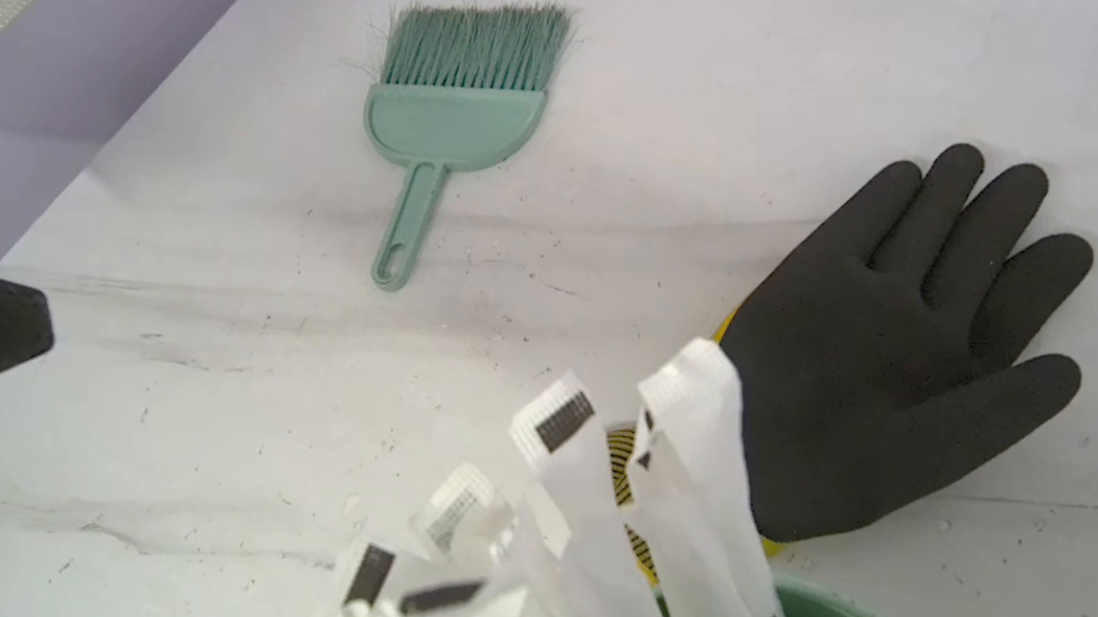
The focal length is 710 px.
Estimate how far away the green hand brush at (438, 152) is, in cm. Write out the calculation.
Physical size ≈ 18.9 cm
Opposite edges: (389, 290), (489, 9)
Size in pixels = √((489 − 389)² + (290 − 9)²) = 298 px
Depth = focal length × physical size ÷ size in pixels = 710 × 18.9 ÷ 298 = 45.0 cm
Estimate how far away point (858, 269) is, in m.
0.308
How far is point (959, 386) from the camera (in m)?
0.268
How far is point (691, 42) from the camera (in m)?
0.416
